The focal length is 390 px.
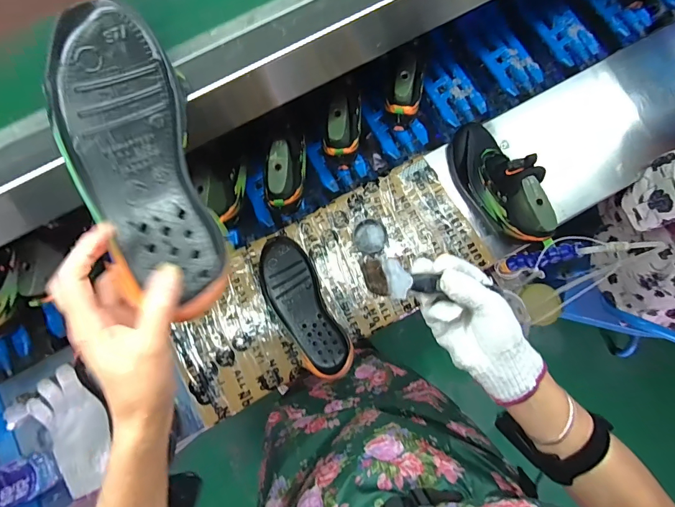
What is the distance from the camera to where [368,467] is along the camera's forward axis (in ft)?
1.384

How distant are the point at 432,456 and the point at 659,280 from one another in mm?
684

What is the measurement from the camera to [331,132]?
63.6 centimetres

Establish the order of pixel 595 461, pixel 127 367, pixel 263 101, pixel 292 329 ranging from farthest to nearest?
pixel 263 101
pixel 292 329
pixel 595 461
pixel 127 367

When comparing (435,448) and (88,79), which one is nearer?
(88,79)

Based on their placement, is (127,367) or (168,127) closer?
(127,367)

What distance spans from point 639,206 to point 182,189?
0.803 meters

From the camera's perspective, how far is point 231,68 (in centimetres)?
35.7

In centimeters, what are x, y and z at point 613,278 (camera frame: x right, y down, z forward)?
(62.8, 5.6, 87.7)

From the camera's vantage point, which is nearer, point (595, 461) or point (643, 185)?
point (595, 461)

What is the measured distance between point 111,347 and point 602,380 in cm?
165.6

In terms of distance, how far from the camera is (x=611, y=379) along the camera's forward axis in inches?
55.17

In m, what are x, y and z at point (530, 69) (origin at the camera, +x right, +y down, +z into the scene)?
(0.395, -0.376, 0.777)

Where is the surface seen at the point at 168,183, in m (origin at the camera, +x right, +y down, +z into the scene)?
(-0.140, -0.058, 0.327)

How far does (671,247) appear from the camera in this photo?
764 millimetres

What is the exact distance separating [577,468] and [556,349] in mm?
1287

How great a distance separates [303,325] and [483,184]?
0.389 m

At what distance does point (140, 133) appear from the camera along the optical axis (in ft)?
1.081

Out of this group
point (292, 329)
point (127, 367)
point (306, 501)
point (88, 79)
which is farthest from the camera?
point (292, 329)

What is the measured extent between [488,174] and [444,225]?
0.115 m

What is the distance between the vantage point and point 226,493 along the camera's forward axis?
135.4 centimetres

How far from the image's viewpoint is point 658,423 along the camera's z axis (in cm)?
137.9

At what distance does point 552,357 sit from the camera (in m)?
1.539
